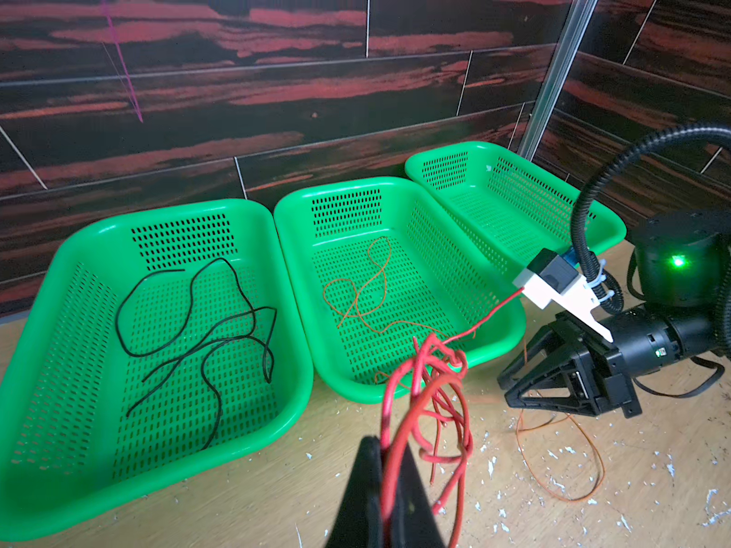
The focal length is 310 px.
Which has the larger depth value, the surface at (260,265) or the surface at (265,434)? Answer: the surface at (260,265)
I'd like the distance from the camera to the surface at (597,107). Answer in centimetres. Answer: around 66.1 cm
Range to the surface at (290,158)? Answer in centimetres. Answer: around 53.8 cm
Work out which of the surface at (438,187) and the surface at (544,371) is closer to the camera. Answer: the surface at (544,371)
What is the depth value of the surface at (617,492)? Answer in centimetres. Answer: around 32.9 cm
